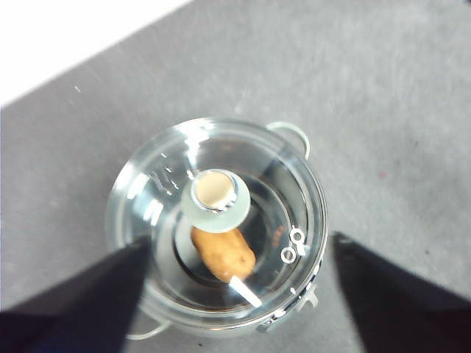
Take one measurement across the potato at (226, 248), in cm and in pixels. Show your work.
Physical size ≈ 5.7 cm
Opposite edges: (204, 262), (244, 237)
Apparent size = √((244 - 204)² + (262 - 237)²) = 47 px
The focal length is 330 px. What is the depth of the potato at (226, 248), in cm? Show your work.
Distance = focal length × physical size / apparent size = 330 × 5.7 / 47 = 40.0 cm
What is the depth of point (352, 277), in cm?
11.1
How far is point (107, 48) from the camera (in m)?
0.676
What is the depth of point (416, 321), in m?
0.079
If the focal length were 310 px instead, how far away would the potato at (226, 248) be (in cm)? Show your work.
Distance = focal length × physical size / apparent size = 310 × 5.7 / 47 = 37.6 cm
